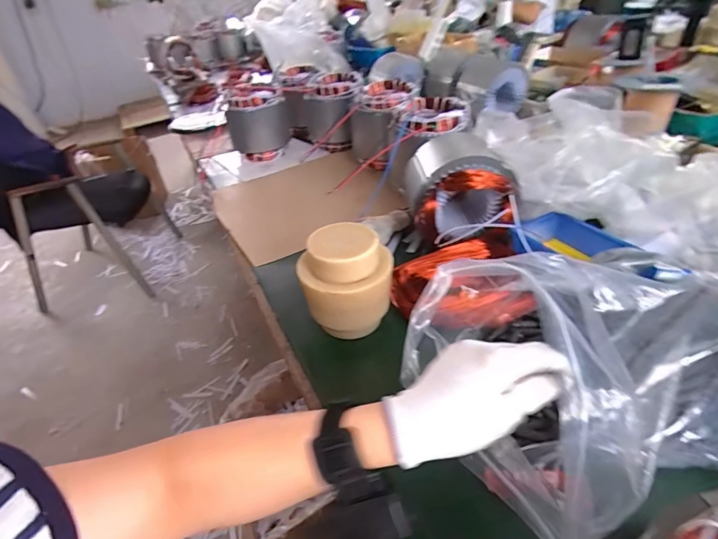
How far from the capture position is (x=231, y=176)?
108.4 centimetres

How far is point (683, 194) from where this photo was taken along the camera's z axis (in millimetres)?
530

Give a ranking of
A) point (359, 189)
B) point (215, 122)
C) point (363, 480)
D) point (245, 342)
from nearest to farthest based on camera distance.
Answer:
point (363, 480) → point (359, 189) → point (215, 122) → point (245, 342)

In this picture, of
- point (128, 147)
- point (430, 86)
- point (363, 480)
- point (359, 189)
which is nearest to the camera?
point (363, 480)

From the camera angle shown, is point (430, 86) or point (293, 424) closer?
point (293, 424)

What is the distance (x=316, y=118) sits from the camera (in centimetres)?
117.4

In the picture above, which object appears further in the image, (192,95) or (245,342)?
(192,95)

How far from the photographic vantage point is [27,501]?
0.20 meters

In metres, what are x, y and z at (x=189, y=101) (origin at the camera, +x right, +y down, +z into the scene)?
(-0.816, -0.806, 1.913)

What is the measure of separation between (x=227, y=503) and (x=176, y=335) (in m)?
1.72

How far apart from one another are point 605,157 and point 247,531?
1.19 metres

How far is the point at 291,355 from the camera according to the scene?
51.3cm

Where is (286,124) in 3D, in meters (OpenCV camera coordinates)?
(-0.225, -0.444, 1.232)

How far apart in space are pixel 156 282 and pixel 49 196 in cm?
63.7

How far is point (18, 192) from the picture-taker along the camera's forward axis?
1.61 meters

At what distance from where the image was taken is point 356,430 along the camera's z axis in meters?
0.28

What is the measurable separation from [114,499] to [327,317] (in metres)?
0.28

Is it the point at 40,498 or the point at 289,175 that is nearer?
the point at 40,498

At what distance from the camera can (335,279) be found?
0.46m

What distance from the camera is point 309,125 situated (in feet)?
3.98

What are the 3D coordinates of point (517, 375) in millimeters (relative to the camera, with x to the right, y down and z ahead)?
(111, 74, 284)

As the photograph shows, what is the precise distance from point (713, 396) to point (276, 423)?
0.36 m

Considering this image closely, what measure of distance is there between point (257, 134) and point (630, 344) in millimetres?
1206
